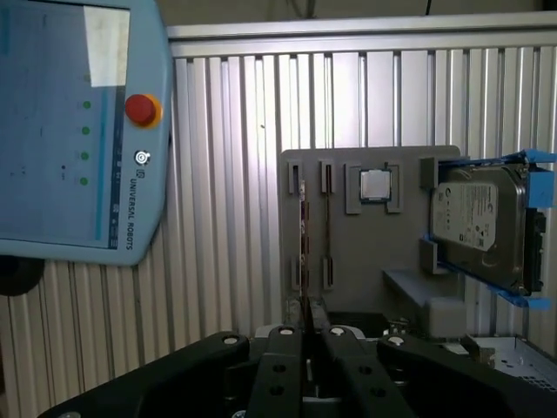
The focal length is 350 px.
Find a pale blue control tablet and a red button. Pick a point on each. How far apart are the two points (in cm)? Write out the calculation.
Pale blue control tablet: at (85, 70), depth ≈ 36.9 cm
Red button: at (140, 106), depth ≈ 35.0 cm
Gap across the image ≈ 8.3 cm
Depth gap = 36.9 − 35.0 = 1.9 cm
Distance = √(gap across the image² + depth gap²) = √(8.3² + 1.9²) = 8.5 cm
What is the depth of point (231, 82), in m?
0.397
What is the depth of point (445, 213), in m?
0.362
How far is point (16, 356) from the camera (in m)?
0.436
